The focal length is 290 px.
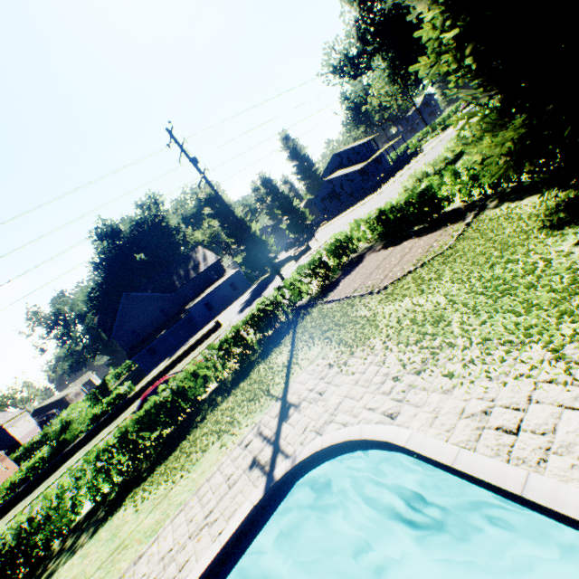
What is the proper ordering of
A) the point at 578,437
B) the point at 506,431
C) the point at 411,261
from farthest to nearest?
1. the point at 411,261
2. the point at 506,431
3. the point at 578,437

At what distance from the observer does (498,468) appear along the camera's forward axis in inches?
143

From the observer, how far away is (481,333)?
581 cm

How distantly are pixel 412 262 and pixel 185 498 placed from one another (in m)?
10.6

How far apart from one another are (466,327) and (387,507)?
424 cm

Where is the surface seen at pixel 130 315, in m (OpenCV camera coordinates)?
(-24.13, 3.92, 44.00)

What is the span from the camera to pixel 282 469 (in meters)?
6.18

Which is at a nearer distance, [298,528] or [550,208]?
[298,528]

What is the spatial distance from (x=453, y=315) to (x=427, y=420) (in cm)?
296

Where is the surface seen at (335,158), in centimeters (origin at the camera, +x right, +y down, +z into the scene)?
(972, -2781, 6159)

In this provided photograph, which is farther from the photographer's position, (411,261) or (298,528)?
(411,261)

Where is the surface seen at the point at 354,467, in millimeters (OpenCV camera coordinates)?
(1354, 3720, 6059)

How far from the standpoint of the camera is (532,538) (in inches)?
152

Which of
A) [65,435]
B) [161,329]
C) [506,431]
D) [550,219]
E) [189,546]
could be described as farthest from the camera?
[161,329]

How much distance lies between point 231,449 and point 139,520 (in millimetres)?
3353

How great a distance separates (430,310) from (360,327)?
7.81 feet

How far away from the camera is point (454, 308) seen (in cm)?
700

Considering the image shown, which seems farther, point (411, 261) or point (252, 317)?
point (252, 317)

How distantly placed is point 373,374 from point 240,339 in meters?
8.98

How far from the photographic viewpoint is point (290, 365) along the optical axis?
33.6 feet

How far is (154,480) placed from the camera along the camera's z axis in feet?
32.1

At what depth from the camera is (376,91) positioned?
78.8m

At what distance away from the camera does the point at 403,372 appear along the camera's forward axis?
20.7ft
